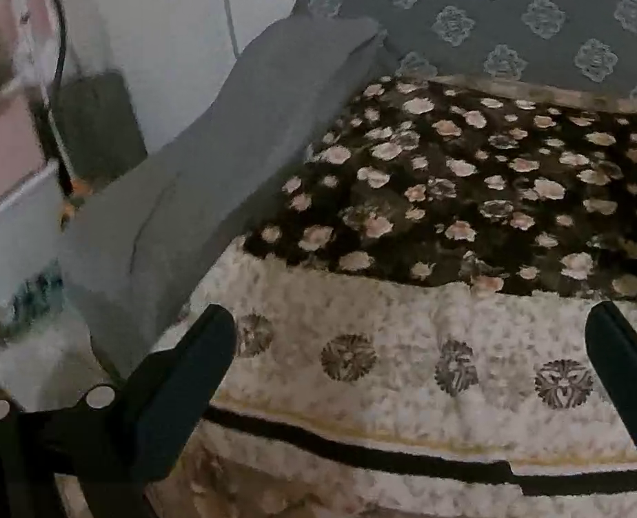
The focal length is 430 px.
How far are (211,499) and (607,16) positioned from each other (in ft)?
3.01

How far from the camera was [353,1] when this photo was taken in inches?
31.29

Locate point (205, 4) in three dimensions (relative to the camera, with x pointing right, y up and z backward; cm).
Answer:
(-43.9, 85.4, -126.3)

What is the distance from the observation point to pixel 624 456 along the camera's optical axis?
0.699 ft

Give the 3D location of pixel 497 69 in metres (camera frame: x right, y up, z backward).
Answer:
(0.352, 0.379, -0.737)

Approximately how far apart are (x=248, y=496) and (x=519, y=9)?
0.85 metres

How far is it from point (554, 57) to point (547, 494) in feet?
2.52

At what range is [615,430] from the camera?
22.9 centimetres

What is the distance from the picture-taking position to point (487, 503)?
23.3cm

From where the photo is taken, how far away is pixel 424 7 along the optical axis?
28.79 inches

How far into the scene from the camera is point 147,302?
1.327ft

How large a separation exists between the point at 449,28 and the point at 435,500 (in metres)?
0.82

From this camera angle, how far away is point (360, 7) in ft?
2.61

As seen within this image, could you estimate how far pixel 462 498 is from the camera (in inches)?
9.51
